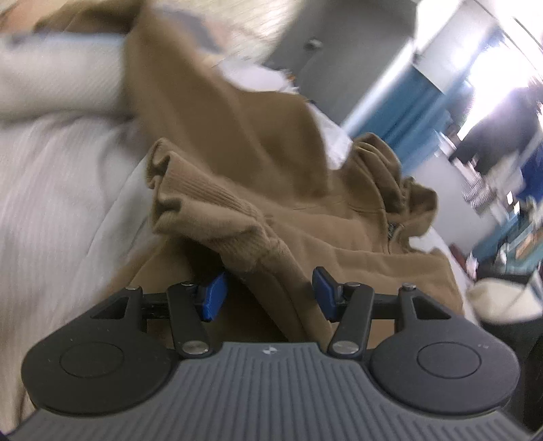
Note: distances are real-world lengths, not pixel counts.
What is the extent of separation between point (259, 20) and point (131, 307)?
1110mm

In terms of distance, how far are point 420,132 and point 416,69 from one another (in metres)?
0.61

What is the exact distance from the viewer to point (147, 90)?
23.1 cm

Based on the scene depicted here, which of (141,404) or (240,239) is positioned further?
(240,239)

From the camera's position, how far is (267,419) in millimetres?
40

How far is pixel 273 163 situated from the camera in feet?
0.99

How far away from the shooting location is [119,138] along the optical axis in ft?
0.80

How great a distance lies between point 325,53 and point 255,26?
2.241ft

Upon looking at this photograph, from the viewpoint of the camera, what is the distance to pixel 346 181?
1.757ft

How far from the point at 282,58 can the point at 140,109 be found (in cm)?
126.2

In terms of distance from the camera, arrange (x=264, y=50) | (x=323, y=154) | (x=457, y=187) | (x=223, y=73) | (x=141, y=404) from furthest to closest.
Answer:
1. (x=457, y=187)
2. (x=264, y=50)
3. (x=223, y=73)
4. (x=323, y=154)
5. (x=141, y=404)

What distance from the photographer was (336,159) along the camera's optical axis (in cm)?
67.9

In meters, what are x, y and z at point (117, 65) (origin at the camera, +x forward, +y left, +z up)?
(0.230, 0.190, 0.185)

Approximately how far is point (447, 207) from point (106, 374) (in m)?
2.77

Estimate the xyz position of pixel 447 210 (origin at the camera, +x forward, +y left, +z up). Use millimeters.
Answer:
(2144, -1787, 51)

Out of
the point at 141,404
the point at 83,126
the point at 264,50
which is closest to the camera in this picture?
the point at 141,404

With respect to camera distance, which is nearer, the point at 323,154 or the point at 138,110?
the point at 138,110

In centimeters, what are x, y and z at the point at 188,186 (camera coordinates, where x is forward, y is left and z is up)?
(12.1, 4.1, 1.5)

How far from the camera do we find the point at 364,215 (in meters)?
0.48

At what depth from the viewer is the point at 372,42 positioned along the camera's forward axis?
119.8 cm

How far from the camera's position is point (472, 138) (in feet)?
3.71

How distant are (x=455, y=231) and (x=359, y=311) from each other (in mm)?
2834

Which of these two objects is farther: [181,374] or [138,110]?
[138,110]
